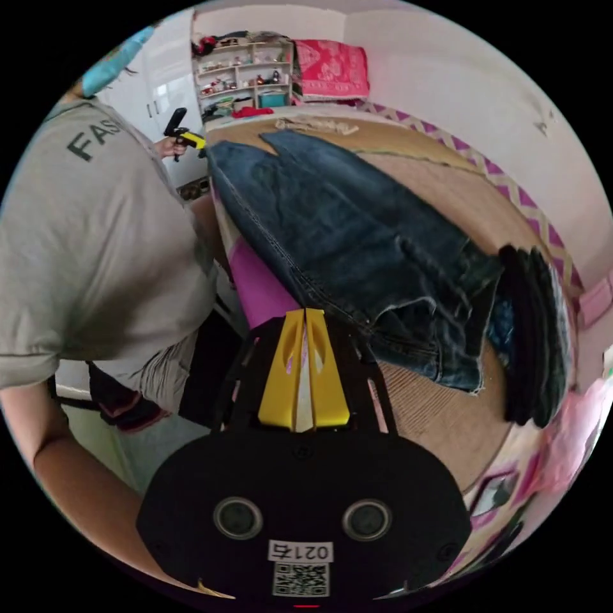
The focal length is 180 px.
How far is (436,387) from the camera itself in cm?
34.1

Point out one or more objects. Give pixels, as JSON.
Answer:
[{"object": "shirt", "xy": [96, 255]}, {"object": "jeans", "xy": [345, 243]}]

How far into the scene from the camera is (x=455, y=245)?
1.486 ft
